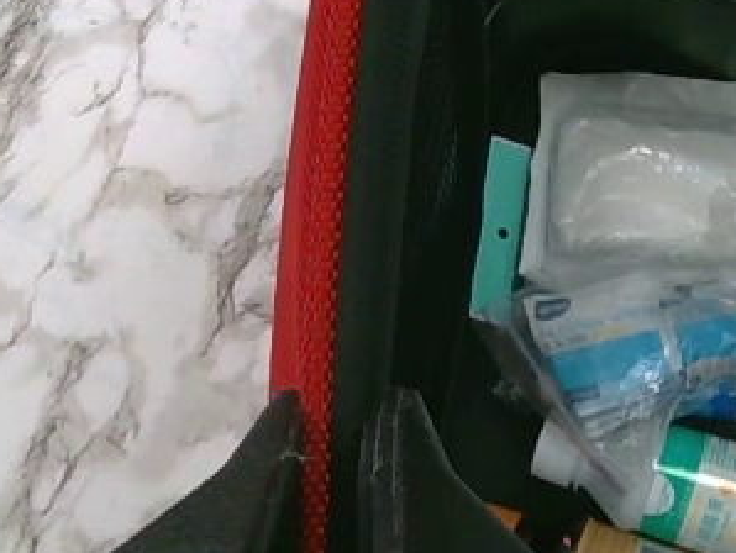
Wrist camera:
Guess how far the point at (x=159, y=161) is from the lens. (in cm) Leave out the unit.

48.8

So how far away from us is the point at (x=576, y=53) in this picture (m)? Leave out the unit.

0.408

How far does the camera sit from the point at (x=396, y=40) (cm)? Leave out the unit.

12.3

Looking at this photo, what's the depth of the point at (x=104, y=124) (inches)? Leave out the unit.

19.7

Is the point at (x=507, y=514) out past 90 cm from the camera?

No

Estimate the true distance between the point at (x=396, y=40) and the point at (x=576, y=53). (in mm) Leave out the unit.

305

